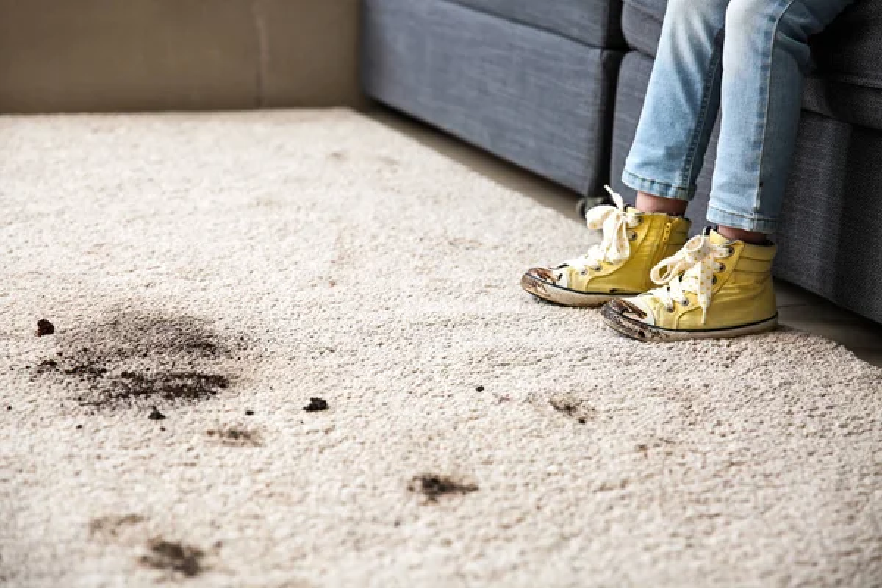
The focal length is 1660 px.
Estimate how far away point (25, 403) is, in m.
1.707
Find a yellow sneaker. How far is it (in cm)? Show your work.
Location: (703, 294)
Edges: (606, 322), (771, 274)
Size in pixels = sqrt((771 - 606)^2 + (322 - 274)^2) = 172 px
Real size: about 20.0 cm
Depth = focal length * real size / size in pixels = 1660 * 20.0 / 172 = 193.0 cm
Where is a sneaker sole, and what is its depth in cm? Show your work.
Location: (678, 335)
Edges: (603, 321), (773, 330)
Size in pixels = sqrt((773 - 603)^2 + (330 - 321)^2) = 170 px
Real size: about 19.9 cm
Depth = focal length * real size / size in pixels = 1660 * 19.9 / 170 = 194.3 cm
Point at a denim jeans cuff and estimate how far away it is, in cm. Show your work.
Location: (657, 187)
Edges: (622, 178), (693, 196)
Size in pixels = sqrt((693 - 622)^2 + (196 - 178)^2) = 73 px
Real size: about 9.0 cm
Depth = focal length * real size / size in pixels = 1660 * 9.0 / 73 = 204.7 cm
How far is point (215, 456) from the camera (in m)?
1.616
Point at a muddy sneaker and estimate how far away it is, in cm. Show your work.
Location: (612, 257)
Edges: (535, 296), (684, 218)
Size in pixels = sqrt((684 - 535)^2 + (296 - 218)^2) = 168 px
Real size: about 20.6 cm
Depth = focal length * real size / size in pixels = 1660 * 20.6 / 168 = 203.5 cm
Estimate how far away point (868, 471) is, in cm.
164.2
